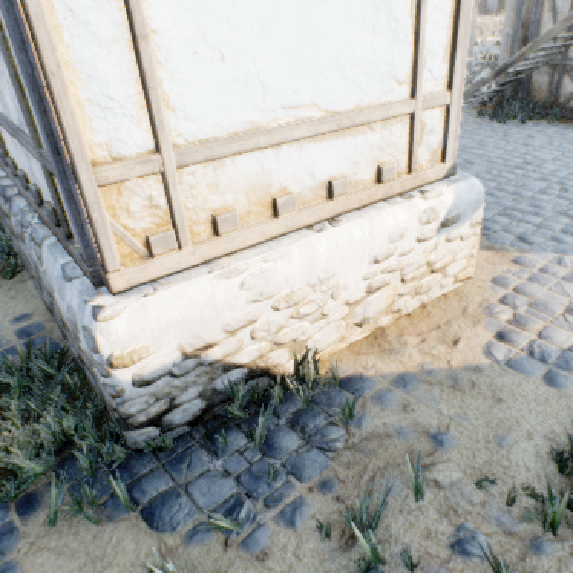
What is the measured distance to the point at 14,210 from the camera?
429 cm

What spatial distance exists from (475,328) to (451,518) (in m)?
1.79

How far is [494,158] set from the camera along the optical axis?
7.69 meters

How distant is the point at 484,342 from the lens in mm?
3777

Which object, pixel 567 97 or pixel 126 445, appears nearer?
pixel 126 445

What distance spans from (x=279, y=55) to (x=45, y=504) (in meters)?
2.92

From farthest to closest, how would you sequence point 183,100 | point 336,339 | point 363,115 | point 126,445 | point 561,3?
point 561,3
point 336,339
point 363,115
point 126,445
point 183,100

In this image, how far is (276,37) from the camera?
9.38 ft

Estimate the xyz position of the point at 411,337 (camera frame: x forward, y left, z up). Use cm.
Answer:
(391, -103, -42)

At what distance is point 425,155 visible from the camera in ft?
13.0

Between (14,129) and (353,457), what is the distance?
3094mm

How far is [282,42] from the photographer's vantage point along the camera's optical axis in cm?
289

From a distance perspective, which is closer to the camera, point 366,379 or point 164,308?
point 164,308

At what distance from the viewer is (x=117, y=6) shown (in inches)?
93.3

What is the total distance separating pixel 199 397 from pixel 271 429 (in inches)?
20.2

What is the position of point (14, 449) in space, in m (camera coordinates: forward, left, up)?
(3.02, 1.58, -0.96)

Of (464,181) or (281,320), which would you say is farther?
(464,181)

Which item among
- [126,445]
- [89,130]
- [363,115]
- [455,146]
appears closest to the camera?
[89,130]

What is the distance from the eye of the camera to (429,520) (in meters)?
2.55

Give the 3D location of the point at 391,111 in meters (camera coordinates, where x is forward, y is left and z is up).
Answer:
(3.52, -0.78, 1.27)

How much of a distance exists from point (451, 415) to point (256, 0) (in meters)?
2.75

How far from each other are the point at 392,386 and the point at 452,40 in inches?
103

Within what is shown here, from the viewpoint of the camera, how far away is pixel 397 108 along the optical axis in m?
3.54
